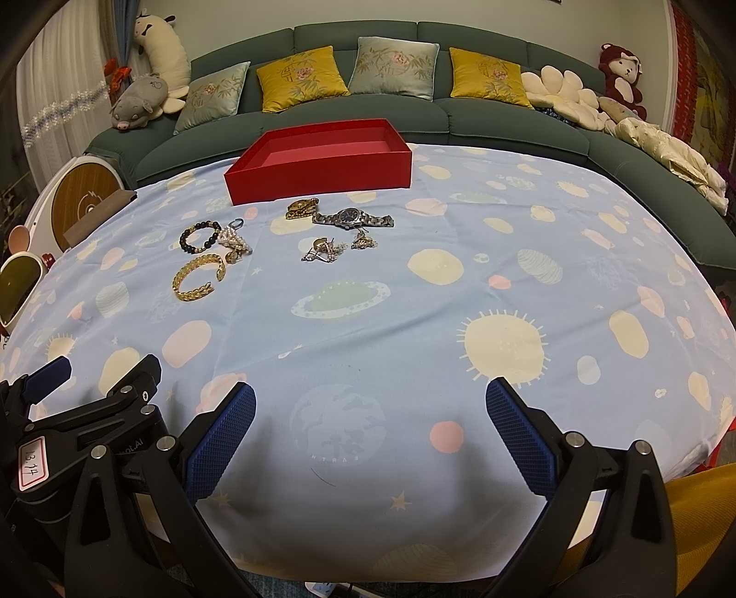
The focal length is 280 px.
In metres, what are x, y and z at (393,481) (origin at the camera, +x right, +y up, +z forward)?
(0.013, -0.093, 0.122)

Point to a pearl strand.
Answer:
(235, 241)

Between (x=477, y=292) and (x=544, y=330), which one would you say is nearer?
(x=544, y=330)

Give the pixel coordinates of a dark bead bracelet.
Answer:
[198,238]

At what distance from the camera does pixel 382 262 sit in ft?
0.786

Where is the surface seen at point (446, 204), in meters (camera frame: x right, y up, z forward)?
(0.091, 0.108, 0.308)

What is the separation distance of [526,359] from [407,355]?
8.1cm

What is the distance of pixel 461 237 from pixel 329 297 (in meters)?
0.142

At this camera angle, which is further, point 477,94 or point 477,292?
point 477,94

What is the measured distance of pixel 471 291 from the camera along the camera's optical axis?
0.694 ft

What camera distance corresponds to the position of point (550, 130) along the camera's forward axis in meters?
0.840

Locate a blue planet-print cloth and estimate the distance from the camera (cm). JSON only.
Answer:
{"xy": [414, 299], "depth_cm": 20.8}

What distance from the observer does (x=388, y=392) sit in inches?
6.22

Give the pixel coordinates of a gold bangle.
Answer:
[198,276]

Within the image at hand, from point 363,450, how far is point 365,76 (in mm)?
1481

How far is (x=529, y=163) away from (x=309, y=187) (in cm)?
41.3

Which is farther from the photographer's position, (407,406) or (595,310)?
(595,310)

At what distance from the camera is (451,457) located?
0.128m

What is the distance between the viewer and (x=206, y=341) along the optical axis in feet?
0.617

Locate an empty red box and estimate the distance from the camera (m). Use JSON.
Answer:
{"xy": [321, 174], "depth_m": 0.319}

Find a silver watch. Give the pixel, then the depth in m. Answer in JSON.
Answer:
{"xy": [353, 217], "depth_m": 0.280}

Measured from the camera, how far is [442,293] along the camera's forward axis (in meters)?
0.210

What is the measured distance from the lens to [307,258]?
0.811 feet
